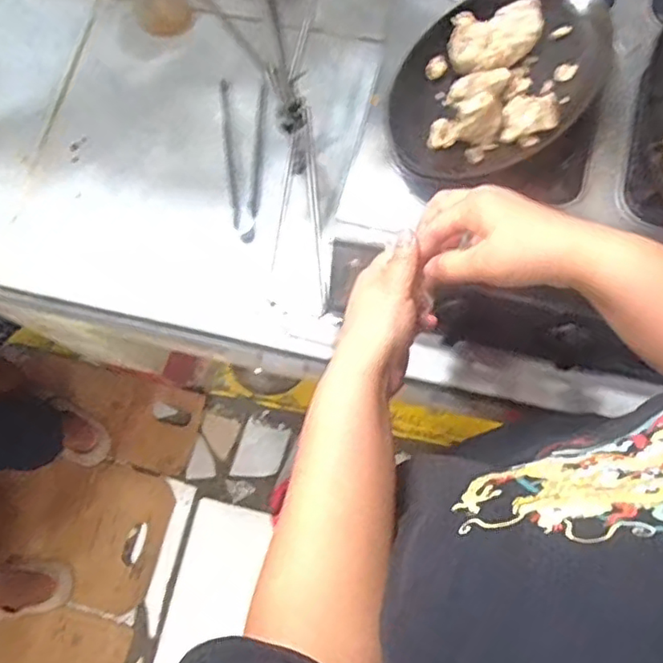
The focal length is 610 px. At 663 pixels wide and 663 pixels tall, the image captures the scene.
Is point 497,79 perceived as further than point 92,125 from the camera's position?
No

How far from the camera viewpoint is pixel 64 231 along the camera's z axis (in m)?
0.712

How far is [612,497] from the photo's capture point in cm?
25.0

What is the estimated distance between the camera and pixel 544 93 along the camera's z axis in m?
0.564

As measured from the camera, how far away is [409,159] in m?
0.557

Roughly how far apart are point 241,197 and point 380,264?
28.9 centimetres

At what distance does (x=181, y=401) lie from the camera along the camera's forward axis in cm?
145.7

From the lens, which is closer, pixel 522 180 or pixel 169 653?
pixel 522 180

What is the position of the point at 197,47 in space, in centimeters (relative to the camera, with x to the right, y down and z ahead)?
(-16.6, -35.2, 76.1)

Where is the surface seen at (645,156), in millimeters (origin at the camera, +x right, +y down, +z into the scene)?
(283, -158, 553)

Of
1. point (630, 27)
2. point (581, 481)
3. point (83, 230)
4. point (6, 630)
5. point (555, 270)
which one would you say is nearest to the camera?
point (581, 481)

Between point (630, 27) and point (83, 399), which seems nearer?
point (630, 27)

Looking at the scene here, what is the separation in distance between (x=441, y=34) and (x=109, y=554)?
124.1 centimetres

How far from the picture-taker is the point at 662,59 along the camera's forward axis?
0.555m

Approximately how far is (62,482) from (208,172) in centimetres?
94.6

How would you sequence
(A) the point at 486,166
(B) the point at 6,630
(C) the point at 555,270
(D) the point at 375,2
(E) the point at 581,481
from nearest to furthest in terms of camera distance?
(E) the point at 581,481
(C) the point at 555,270
(A) the point at 486,166
(D) the point at 375,2
(B) the point at 6,630

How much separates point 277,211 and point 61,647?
3.759 ft

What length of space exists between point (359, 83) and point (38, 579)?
121.4 centimetres

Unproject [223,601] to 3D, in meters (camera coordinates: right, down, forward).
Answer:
(-0.237, 0.593, 1.347)

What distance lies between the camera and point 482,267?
0.419 metres

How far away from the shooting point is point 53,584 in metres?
1.328

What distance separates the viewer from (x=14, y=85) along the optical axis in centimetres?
76.5

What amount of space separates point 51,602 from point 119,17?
1171 mm
